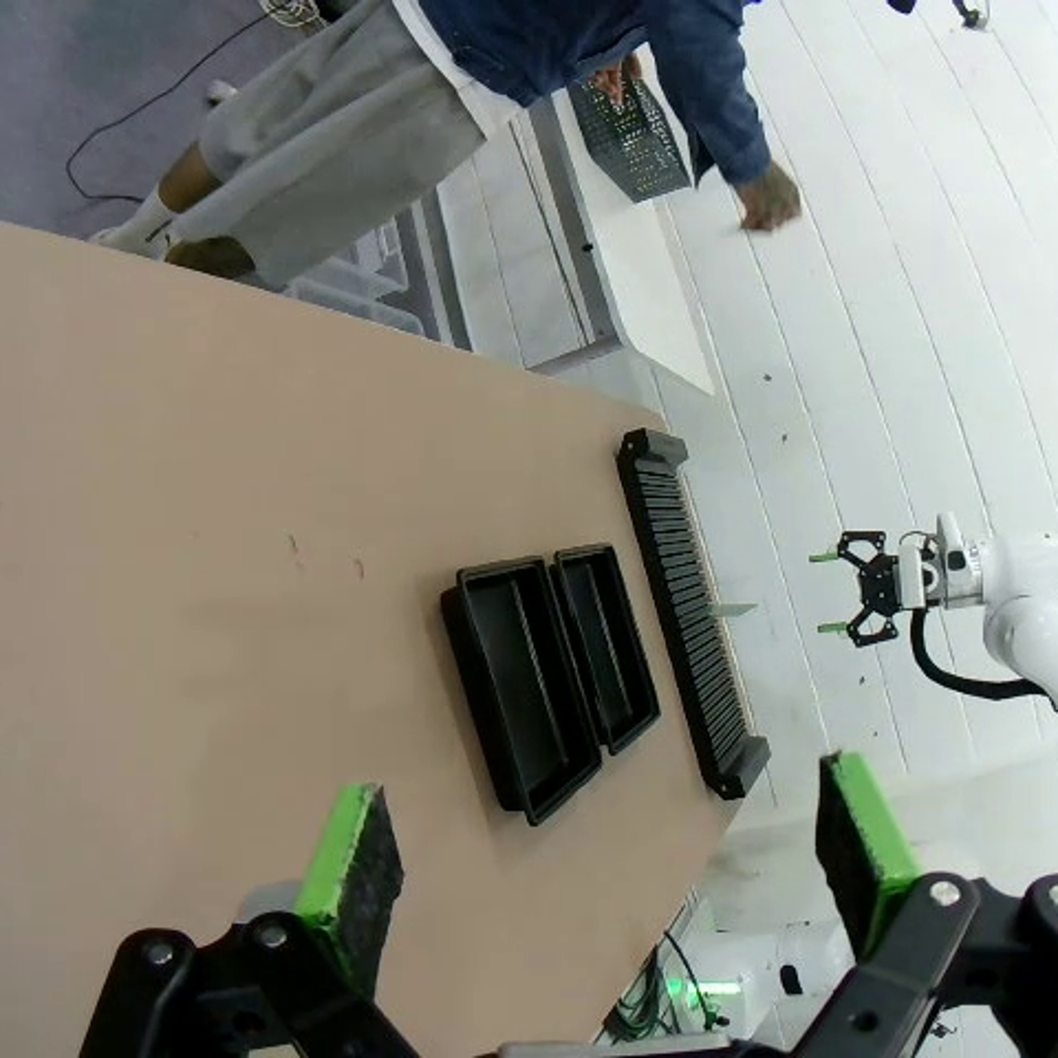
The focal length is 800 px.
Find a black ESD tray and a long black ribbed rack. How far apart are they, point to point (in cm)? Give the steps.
Black ESD tray: at (501, 611), depth ≈ 63.5 cm
Long black ribbed rack: at (730, 754), depth ≈ 100.8 cm
Gap across the image ≈ 32.5 cm
Depth gap = 100.8 − 63.5 = 37.3 cm
Total distance = √(gap across the image² + depth gap²) = √(32.5² + 37.3²) = 49.5 cm
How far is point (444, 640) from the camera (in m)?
0.552
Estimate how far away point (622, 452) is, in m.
0.990
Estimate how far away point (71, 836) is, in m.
0.255
